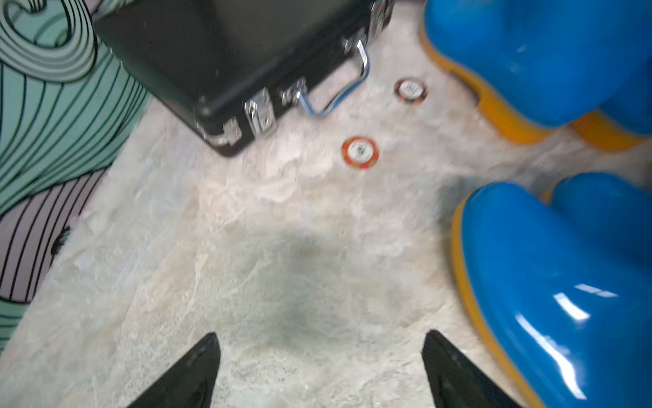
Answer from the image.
Which way along the image's horizontal axis does the black latched case at 218,55 need to go to meet the red poker chip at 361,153? Reply with left or right. Right
In image coordinates, must the red poker chip move up or down to reach the black latched case at 218,55? Up
Does the red poker chip measure less than 2 centimeters in width? Nope
With respect to the black latched case at 218,55, what is the relative position of the metal handle at 297,92 along the camera's left/right, up/down and forward/back axes? Give it in centimetres. Right: 7.2 centimeters; down: 2.0 centimeters; forward: 2.6 centimeters
